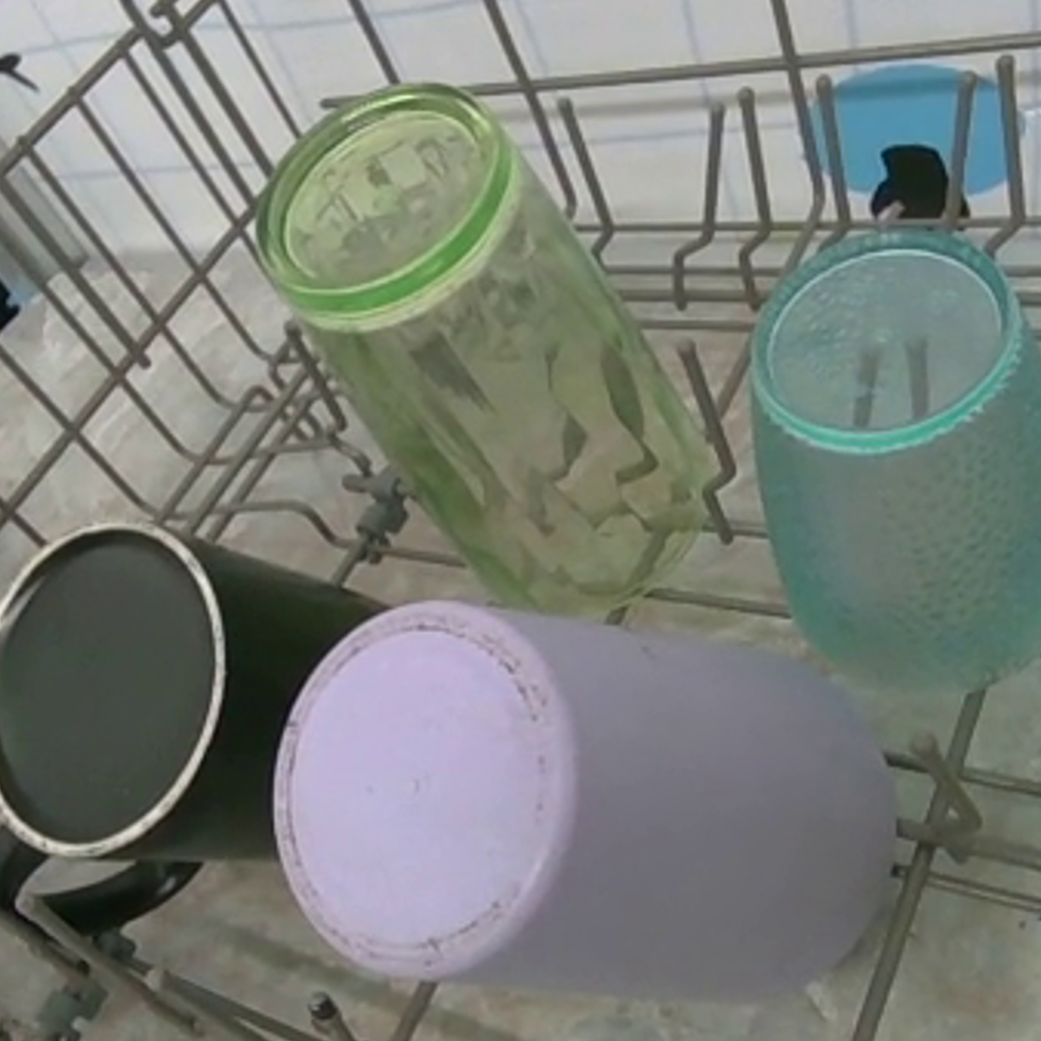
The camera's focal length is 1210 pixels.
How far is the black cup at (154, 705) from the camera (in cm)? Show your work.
Real span: about 7.3 cm
Opposite edges: (104, 857), (207, 547)
Span in pixels = sqrt((207 - 104)^2 + (857 - 547)^2) = 327 px
Distance from the camera = focal length * real span / span in pixels = 1210 * 7.3 / 327 = 27.0 cm
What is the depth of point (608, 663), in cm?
20.2
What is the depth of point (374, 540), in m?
0.423
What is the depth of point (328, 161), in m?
0.271
